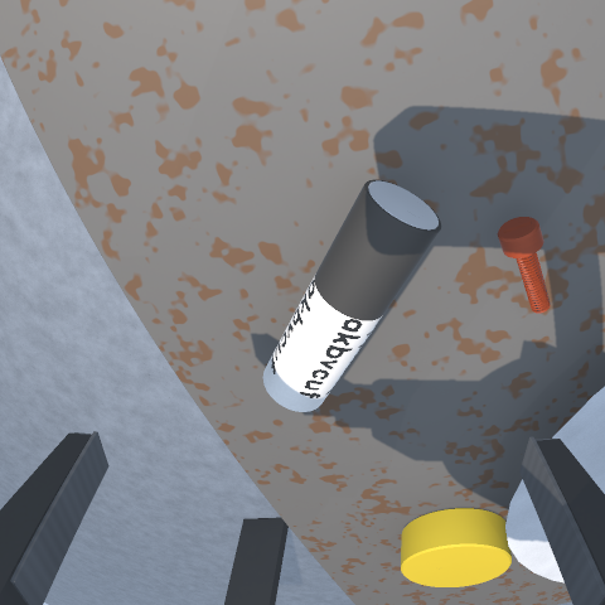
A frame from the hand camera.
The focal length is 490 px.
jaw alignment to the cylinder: right: 0.057 metres, down: 0.117 metres
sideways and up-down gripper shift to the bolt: right: 0.052 metres, up: 0.025 metres
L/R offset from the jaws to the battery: right: 0.008 metres
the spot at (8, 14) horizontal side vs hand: left
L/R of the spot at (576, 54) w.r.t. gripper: right
